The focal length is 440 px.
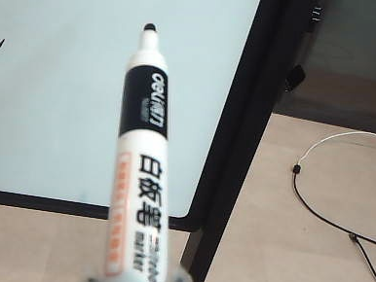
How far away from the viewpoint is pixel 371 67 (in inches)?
84.65

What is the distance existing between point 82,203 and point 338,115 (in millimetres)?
2063

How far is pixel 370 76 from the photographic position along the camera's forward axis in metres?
2.178

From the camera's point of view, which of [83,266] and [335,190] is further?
[335,190]

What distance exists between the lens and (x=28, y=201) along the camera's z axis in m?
0.431

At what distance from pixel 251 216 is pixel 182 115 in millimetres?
1228

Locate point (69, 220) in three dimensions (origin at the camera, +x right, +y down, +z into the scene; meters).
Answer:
(-0.371, 0.248, 1.394)

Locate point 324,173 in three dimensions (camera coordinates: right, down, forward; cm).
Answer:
(57.7, 13.6, 190.6)

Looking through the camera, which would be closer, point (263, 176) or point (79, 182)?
point (79, 182)

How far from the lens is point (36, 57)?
34.6cm

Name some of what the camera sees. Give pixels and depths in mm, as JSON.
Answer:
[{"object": "whiteboard", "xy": [71, 0], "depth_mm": 321}, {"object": "pen", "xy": [139, 175], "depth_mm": 110}]

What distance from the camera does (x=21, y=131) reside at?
0.385 meters

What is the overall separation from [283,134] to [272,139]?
94 millimetres

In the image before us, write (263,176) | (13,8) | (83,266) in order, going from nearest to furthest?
(13,8) < (83,266) < (263,176)

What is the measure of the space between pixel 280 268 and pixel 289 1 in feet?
3.924

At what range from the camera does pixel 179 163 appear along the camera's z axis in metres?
0.413

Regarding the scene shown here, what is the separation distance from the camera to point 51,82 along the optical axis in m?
0.359

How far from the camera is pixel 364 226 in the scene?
1659 mm
